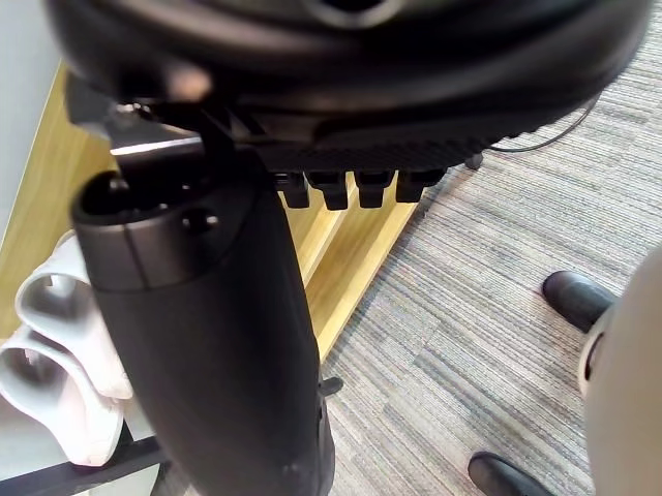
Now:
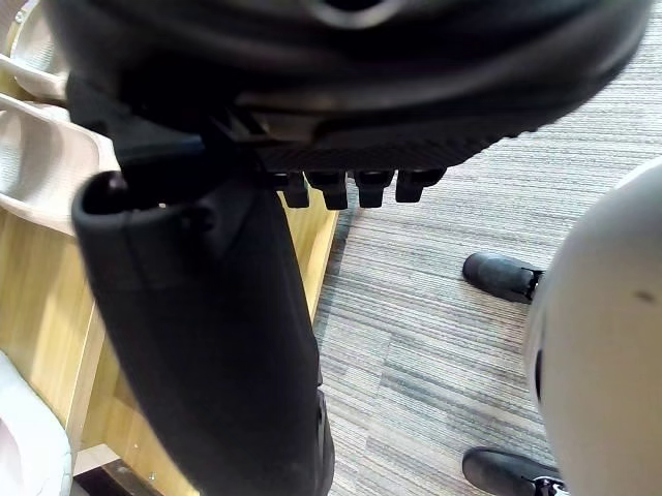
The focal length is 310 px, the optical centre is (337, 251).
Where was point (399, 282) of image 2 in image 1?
[467, 274]
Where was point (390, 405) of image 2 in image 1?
[417, 385]
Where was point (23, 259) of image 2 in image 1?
hidden
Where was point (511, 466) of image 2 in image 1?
[519, 482]
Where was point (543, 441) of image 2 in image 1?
[560, 473]
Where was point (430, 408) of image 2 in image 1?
[456, 402]
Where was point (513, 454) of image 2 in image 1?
[525, 472]
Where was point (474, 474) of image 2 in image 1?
[478, 474]
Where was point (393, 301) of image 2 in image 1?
[454, 291]
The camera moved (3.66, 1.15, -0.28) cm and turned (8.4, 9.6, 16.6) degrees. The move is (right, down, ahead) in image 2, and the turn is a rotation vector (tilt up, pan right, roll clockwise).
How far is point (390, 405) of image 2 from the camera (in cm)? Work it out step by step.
Same point in image 1: (417, 385)
Lens distortion: small
Without the rotation = (417, 385) rotated by (-8.4, -9.6, -16.6) degrees = (410, 413)
Disparity in x = 410 - 390 = 20 px
Pixels from centre = 410 - 337 = 73 px
Depth = (focal length * move right - pixels from centre * move ahead) / disparity = (310 * 3.66 - 73 * (-0.28)) / 20 = (1134.6 - (-20.44)) / 20 = 1155.04 / 20 = 57.8 cm
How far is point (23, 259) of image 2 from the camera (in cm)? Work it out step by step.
Same point in image 1: hidden, so can't triangulate
Depth ≈ 30.6 cm
